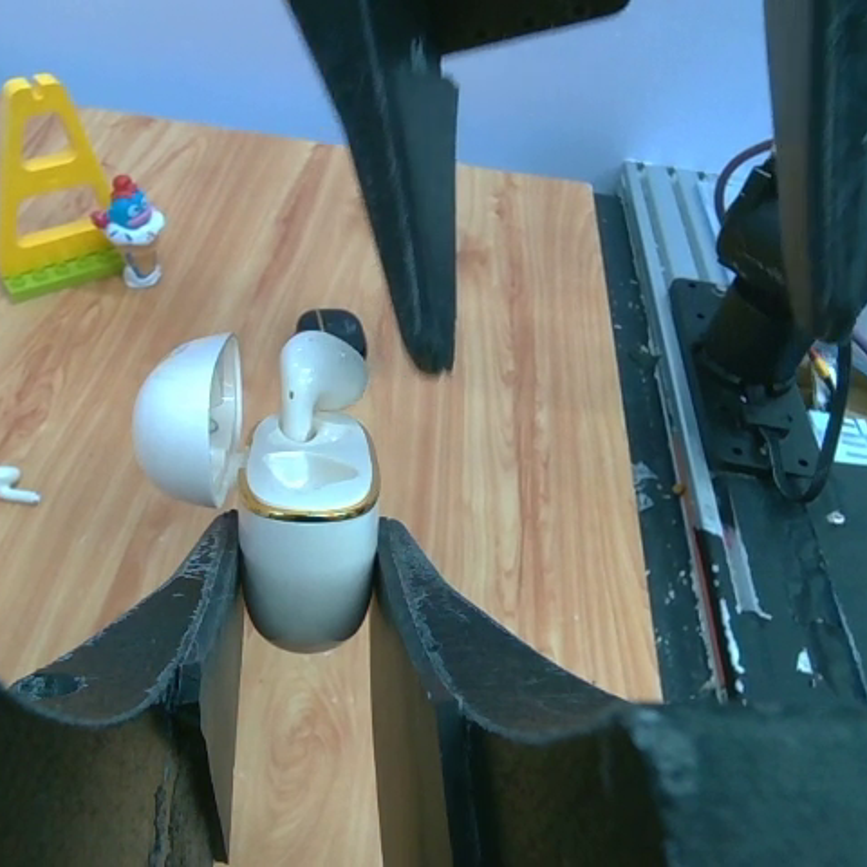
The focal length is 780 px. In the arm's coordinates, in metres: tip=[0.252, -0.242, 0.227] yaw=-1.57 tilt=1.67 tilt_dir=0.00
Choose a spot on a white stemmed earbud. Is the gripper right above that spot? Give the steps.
White stemmed earbud: pixel (324, 369)
Going straight down, the gripper lands at: (311, 531)
Offset right in the image: about 0.002 m
Offset up in the image: about 0.024 m
Image right, in the arm's axes = (cos(yaw), sin(yaw)) = (cos(-1.57), sin(-1.57)) = (0.001, -1.000)
Image up, in the arm's axes = (-sin(yaw), cos(yaw)) = (1.000, 0.001)
Move = offset right * image right + offset up * image up = 0.002 * (0.001, -1.000) + 0.024 * (1.000, 0.001) = (0.024, -0.002) m
New position = tip + move = (0.252, -0.242) + (0.024, -0.002) = (0.276, -0.244) m
Distance to move = sqrt(0.024^2 + (-0.002)^2) = 0.024 m
Lined up (within 0.02 m)? 0.024 >= 0.02, so no
